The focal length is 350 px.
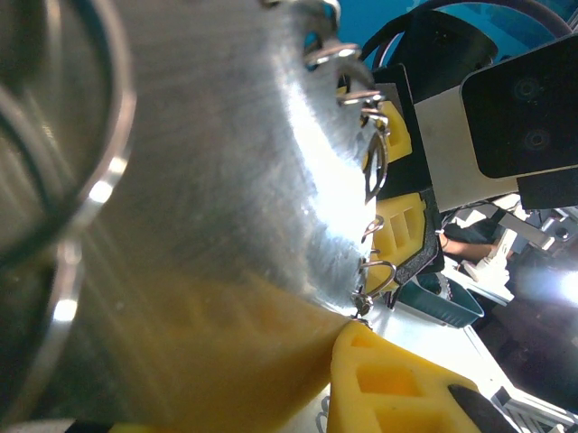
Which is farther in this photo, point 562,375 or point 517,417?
point 562,375

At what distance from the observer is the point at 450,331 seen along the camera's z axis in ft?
2.806

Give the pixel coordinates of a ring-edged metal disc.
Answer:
(227, 162)

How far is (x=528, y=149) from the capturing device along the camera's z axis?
12.8 cm

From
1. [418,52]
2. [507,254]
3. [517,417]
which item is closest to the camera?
[418,52]

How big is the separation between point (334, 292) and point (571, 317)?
11.666 feet

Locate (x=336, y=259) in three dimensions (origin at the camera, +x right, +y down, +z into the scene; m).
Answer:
(0.010, 0.009, 0.074)

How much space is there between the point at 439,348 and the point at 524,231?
12.35 inches

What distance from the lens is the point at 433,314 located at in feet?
2.823

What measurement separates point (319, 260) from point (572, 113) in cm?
11.1

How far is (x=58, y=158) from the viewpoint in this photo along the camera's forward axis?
0.041 metres

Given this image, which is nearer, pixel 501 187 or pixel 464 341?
pixel 501 187

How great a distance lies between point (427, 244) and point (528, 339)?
3119 millimetres

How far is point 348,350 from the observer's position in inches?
2.94

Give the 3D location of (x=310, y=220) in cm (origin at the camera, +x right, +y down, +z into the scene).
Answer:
(0.4, 0.1, 6.5)

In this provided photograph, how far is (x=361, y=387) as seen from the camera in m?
0.066

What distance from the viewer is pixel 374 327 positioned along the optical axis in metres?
0.708

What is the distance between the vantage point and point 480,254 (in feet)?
4.440
